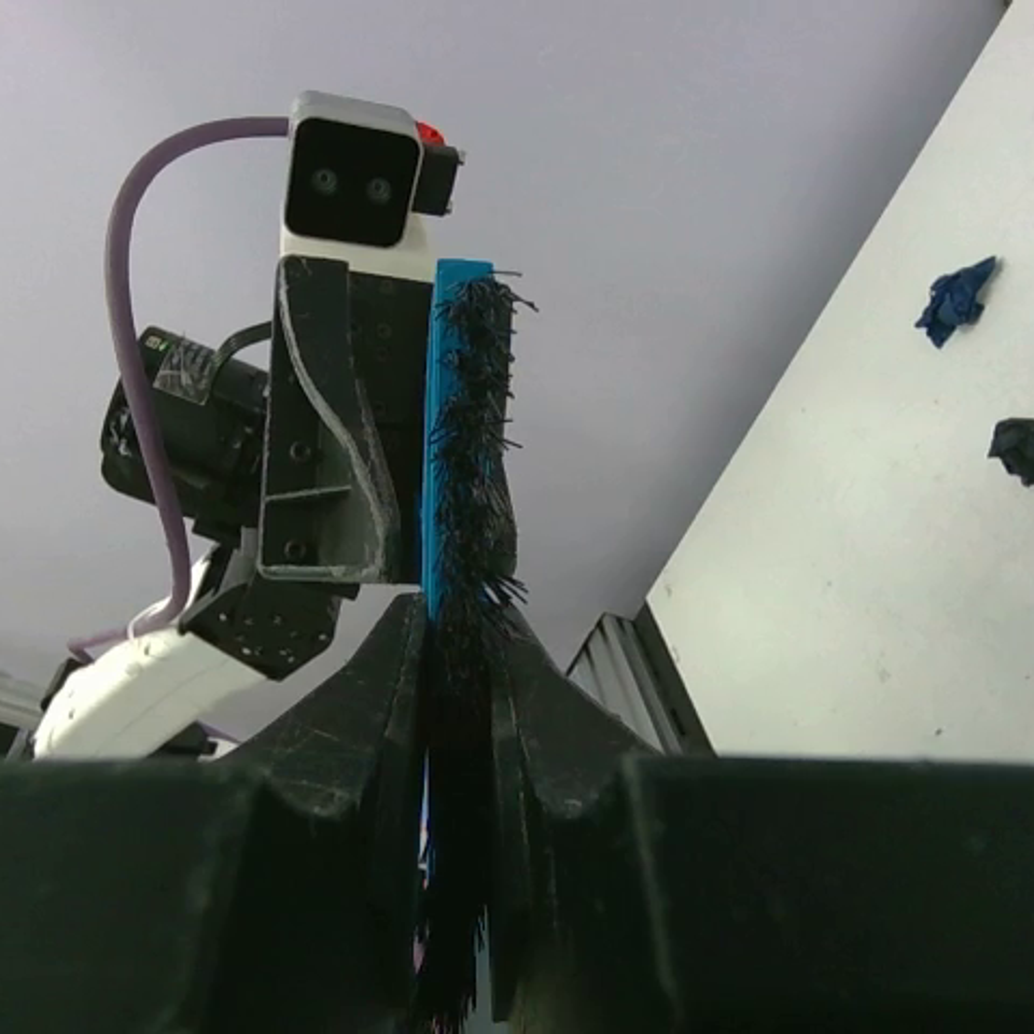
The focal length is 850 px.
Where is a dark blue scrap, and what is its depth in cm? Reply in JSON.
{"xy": [955, 296], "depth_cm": 51.6}
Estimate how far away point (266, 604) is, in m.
0.375
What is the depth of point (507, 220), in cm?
68.6
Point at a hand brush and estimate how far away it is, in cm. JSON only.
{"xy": [470, 587], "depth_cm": 11.8}
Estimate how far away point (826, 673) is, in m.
0.527
